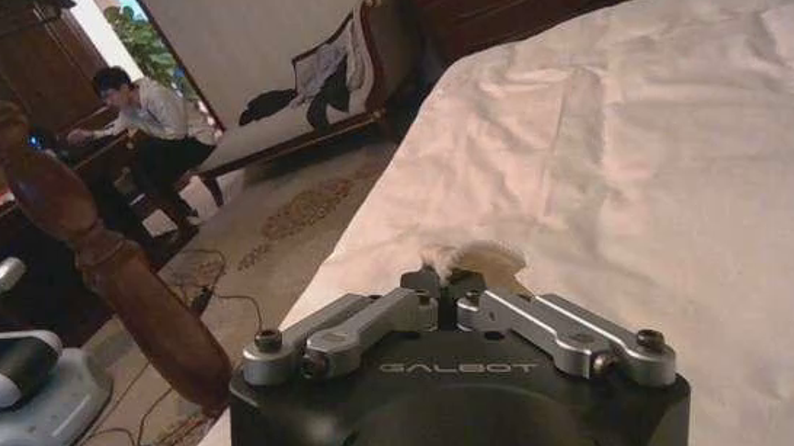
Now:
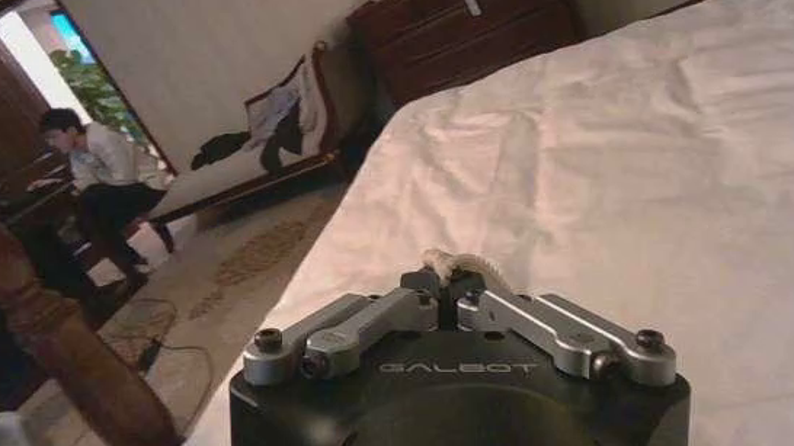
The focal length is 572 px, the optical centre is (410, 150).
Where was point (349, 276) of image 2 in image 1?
[406, 229]
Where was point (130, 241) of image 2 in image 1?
[181, 194]
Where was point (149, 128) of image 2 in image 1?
[198, 84]
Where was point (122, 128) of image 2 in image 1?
[173, 84]
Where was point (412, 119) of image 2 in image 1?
[465, 75]
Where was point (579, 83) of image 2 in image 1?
[647, 37]
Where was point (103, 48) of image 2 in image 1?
[154, 4]
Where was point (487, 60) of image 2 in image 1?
[540, 17]
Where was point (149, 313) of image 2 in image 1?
[200, 262]
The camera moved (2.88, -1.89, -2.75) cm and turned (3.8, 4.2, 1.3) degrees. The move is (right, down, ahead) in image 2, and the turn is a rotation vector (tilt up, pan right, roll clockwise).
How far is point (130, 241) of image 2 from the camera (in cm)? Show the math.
Same point in image 1: (181, 194)
Lens distortion: small
Corrected for the turn = (181, 194) rotated by (-3.8, -4.2, -1.3) degrees = (130, 240)
Shift in y = 240 - 241 = -1 px, too small to triangulate
Estimated depth ≈ 433.3 cm
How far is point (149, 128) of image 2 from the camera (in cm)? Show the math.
Same point in image 1: (198, 84)
Lens distortion: small
Corrected for the turn = (198, 84) rotated by (-3.8, -4.2, -1.3) degrees = (149, 126)
Shift in y = 126 - 128 = -2 px, too small to triangulate
Estimated depth ≈ 452.7 cm
